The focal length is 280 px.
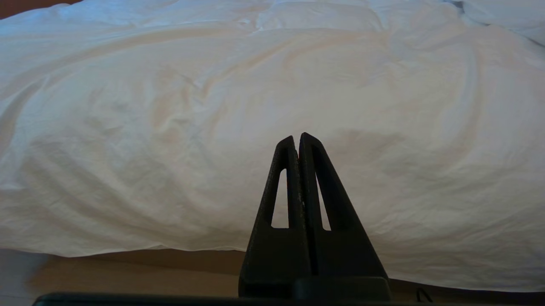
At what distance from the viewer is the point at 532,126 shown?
0.34 metres

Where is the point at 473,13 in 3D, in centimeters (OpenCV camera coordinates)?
(47.0, -34.2, 64.9)

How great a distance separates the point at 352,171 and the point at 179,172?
23.0 centimetres

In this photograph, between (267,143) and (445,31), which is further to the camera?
(445,31)

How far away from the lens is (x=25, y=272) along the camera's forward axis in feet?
2.68

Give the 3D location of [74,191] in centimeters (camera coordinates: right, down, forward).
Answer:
(-30.0, 5.1, 41.4)

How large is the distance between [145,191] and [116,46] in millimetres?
330

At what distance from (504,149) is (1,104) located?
71.2 cm

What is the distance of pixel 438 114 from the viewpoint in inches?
14.07

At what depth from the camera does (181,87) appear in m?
0.43

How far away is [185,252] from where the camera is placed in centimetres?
75.4

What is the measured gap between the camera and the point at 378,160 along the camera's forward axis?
346 mm

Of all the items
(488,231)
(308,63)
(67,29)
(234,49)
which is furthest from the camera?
(67,29)

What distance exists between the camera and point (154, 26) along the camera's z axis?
2.162 feet

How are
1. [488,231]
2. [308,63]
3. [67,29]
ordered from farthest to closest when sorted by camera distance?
[67,29] > [308,63] > [488,231]

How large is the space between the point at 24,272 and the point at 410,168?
1076mm

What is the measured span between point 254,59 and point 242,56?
0.106 ft

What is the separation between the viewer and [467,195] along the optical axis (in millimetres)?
332

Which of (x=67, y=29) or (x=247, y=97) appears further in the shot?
(x=67, y=29)

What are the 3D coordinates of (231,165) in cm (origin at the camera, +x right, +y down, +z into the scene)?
(-5.5, 0.9, 36.4)

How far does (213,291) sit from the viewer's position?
30.16 inches

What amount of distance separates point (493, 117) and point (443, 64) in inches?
4.47

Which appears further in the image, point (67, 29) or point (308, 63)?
point (67, 29)
